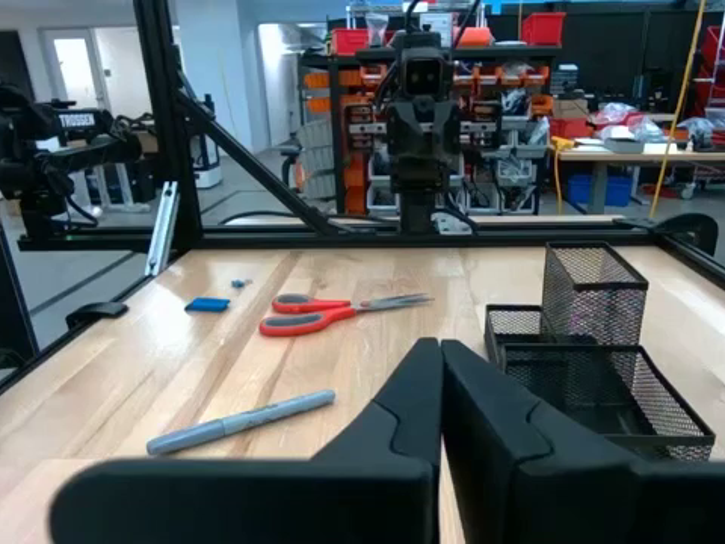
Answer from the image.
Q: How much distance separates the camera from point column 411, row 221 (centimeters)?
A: Around 74.5 cm.
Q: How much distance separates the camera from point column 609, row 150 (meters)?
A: Around 2.203 m.
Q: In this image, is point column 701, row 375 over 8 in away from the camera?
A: Yes.
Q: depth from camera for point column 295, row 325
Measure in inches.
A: Around 19.9 in.
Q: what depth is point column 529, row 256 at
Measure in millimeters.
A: Around 690 mm.
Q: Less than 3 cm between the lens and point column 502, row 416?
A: No.
